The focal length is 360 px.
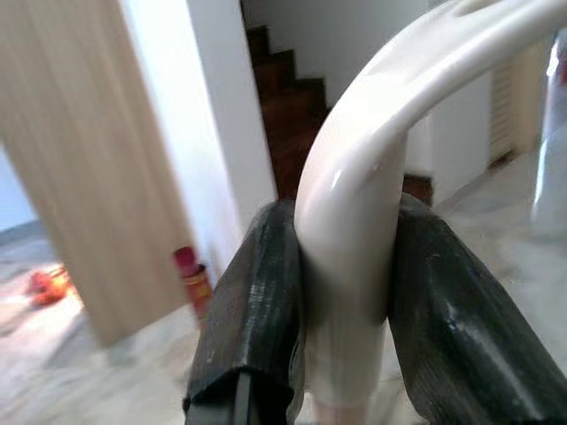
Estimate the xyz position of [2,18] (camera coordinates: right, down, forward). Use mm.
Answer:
(-734, -482, 932)

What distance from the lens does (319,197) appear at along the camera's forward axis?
6.5cm

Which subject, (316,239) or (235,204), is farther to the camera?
(235,204)

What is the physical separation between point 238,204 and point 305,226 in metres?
0.961

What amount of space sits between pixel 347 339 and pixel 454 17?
7.0 cm

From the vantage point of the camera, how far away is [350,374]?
91 millimetres

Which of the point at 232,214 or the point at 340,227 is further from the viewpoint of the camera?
the point at 232,214

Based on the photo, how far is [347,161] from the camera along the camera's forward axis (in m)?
0.061

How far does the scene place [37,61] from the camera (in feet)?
3.259

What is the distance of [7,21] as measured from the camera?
93.8 cm

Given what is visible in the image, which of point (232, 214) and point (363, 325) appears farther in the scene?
point (232, 214)

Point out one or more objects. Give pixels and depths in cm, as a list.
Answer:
- white grip (372,196): 6.4 cm

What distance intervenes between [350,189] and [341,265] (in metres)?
0.016

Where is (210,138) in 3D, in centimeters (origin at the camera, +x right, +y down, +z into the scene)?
(-20.6, -18.3, 97.8)

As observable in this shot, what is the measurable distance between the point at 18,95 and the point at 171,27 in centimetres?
46.3

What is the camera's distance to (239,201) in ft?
3.347

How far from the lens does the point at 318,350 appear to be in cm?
8.4

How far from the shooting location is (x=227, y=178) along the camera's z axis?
0.988 meters
